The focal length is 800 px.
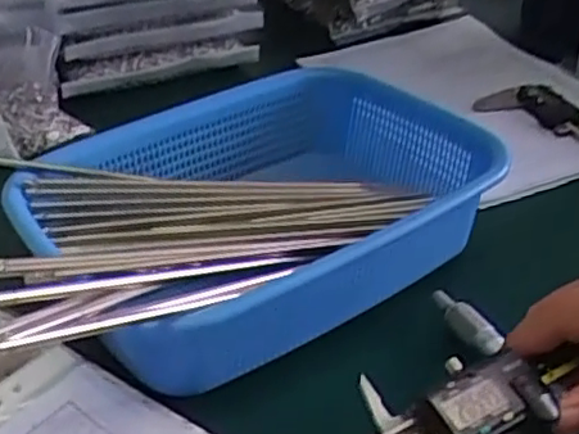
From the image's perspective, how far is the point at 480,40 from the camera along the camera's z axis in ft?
2.558

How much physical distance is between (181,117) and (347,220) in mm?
137

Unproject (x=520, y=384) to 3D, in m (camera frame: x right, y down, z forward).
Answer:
(0.094, 0.068, 0.330)

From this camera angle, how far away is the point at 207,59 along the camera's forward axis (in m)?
0.755

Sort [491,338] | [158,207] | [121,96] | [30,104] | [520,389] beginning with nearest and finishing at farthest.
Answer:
[520,389]
[491,338]
[158,207]
[30,104]
[121,96]

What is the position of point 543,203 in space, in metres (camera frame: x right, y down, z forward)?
(0.184, -0.010, 0.586)

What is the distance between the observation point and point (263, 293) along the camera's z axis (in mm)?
398

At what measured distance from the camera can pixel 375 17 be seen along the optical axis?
801 mm

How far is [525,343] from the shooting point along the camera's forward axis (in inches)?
13.73

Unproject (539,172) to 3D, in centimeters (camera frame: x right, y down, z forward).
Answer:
(18.4, -3.3, 59.4)

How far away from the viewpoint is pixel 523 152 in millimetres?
621

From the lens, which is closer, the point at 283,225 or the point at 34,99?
the point at 283,225

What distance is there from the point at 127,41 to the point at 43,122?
11.3 cm

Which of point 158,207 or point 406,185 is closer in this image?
point 158,207

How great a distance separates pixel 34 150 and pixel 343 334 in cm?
31.4

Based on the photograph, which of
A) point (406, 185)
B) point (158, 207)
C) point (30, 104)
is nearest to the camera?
point (158, 207)

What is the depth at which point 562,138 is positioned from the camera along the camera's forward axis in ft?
2.115

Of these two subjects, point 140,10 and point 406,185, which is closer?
point 406,185

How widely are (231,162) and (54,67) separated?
19.3 centimetres

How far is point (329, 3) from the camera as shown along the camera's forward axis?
0.800 metres

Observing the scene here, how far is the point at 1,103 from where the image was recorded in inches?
25.27

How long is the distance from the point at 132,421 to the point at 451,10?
0.596 metres

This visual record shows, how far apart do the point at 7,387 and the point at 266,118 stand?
0.282 m
